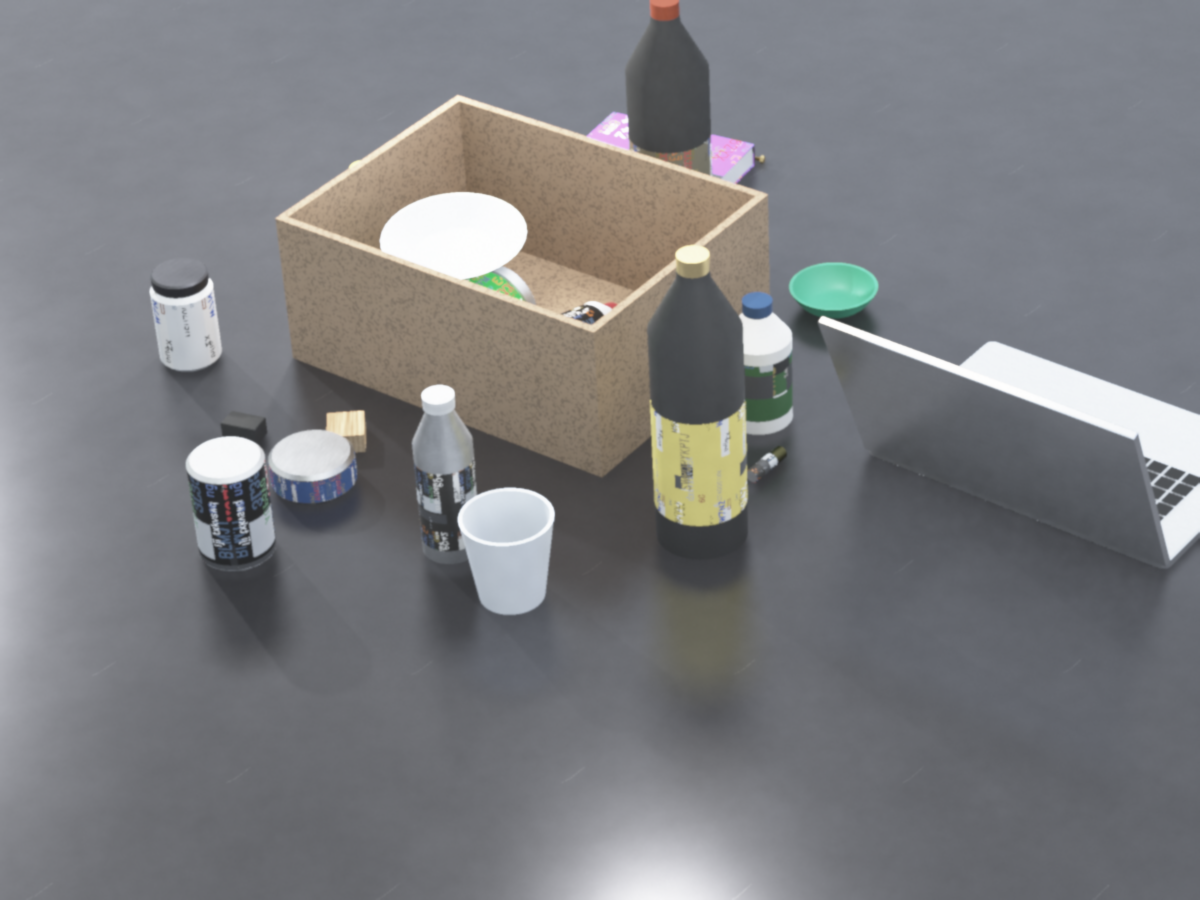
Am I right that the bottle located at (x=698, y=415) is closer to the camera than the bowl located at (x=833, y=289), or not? yes
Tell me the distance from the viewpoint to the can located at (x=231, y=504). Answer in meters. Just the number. 2.87
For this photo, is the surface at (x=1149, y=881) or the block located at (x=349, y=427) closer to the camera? surface at (x=1149, y=881)
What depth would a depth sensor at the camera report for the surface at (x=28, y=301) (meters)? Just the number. 3.34
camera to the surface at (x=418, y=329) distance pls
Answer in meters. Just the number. 3.08
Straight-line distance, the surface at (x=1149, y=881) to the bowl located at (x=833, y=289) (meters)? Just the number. 0.94
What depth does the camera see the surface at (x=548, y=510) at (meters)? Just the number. 2.83
